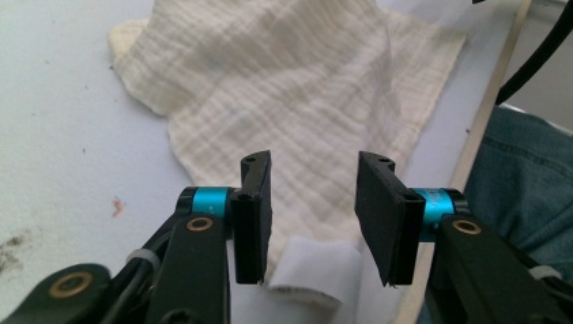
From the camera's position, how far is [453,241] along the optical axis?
0.208 feet

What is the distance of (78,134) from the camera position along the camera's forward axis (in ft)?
0.647

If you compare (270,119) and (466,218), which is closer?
(466,218)

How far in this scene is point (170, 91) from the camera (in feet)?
0.674

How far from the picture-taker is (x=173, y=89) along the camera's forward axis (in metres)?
0.205

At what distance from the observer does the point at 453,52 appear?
0.853 ft

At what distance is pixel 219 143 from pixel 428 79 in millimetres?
173

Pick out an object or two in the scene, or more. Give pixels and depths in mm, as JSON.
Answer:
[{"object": "cloth", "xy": [297, 121], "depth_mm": 190}]

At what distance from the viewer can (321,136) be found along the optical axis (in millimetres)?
183

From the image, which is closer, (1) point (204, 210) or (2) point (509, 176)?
(1) point (204, 210)

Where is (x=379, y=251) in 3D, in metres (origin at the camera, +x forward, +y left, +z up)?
(0.083, -0.026, -0.025)

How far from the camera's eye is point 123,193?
0.170 meters

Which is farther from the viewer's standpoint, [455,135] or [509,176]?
[509,176]

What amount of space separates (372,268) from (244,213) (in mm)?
98

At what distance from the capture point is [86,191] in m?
0.170

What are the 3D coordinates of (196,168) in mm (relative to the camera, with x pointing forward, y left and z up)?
(181, 55, -4)

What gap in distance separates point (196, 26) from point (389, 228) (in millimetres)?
184

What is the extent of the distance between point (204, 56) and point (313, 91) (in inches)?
3.04
